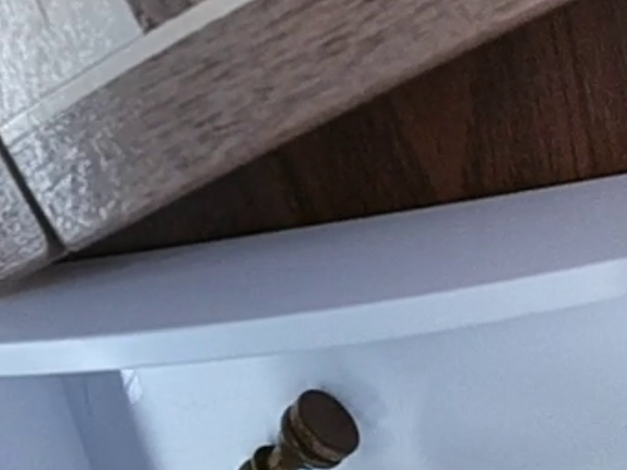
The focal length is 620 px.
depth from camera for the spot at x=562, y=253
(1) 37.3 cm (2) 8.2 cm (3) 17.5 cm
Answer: 2
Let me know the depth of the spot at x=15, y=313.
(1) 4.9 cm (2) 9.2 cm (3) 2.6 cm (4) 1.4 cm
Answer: 2
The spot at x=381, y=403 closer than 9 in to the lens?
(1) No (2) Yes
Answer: 2
